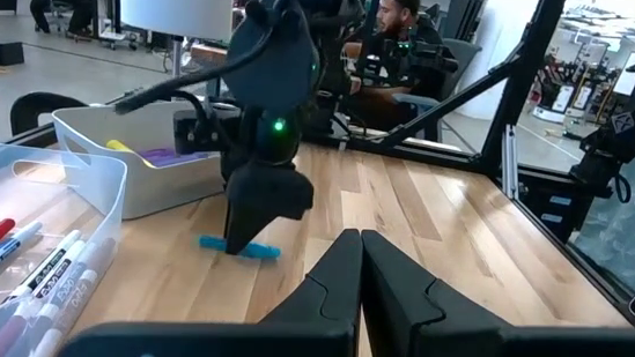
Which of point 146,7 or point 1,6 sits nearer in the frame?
point 146,7

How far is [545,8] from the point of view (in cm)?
63.5

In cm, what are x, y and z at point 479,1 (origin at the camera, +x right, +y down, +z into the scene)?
(159.4, -174.1, 363.1)

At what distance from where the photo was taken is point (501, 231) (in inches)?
20.69

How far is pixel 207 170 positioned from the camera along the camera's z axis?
44.4 centimetres

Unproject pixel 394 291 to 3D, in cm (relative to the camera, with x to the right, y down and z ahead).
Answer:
(1.5, 2.1, 7.0)

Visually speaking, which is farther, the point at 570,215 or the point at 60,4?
the point at 60,4

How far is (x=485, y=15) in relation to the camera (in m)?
3.845

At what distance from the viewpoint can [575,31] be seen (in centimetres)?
356.2

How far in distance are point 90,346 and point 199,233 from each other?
0.375m

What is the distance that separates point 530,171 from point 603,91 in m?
3.693

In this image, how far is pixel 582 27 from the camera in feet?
11.550

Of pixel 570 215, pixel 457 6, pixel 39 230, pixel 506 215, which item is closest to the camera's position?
pixel 39 230

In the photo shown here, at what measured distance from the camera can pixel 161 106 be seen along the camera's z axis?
0.529 metres

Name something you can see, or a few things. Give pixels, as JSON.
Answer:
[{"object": "person", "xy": [398, 20]}]

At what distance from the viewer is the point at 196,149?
0.318 metres

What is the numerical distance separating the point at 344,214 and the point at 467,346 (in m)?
0.448

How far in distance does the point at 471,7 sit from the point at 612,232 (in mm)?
2406
